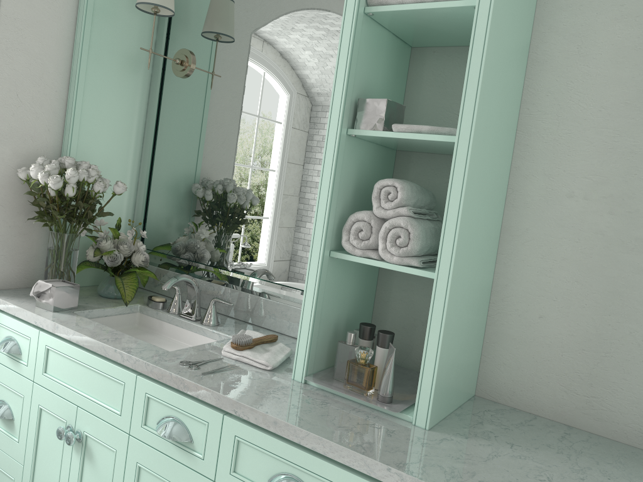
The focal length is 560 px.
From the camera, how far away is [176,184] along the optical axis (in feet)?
9.38

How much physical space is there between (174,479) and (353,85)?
1409 millimetres

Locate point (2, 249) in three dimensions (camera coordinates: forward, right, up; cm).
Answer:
(251, -144, -14)

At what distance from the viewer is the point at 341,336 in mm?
2040

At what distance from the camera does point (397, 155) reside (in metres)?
2.19

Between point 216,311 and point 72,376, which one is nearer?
point 72,376

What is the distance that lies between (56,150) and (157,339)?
103 centimetres

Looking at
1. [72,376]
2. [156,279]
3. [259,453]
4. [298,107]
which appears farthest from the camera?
[156,279]

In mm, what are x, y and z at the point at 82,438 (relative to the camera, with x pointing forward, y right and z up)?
(2050, -880, -814)

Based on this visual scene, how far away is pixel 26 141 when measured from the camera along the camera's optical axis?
2.53m

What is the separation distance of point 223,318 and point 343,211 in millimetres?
974

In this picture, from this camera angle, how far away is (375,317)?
7.28 ft

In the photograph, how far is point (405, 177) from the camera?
2.17 m

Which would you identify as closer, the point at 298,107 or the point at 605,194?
the point at 605,194

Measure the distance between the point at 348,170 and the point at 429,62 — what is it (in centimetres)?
58

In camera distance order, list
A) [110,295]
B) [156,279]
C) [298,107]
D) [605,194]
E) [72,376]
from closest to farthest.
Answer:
[605,194]
[72,376]
[298,107]
[110,295]
[156,279]

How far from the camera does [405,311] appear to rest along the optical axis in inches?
84.7

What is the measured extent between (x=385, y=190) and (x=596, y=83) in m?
0.78

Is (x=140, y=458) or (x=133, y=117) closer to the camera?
(x=140, y=458)

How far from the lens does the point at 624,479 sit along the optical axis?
4.89ft

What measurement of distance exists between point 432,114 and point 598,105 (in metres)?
0.57

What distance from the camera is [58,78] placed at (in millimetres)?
2610

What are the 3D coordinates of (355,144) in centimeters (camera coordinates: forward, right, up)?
(193, 12, 25)
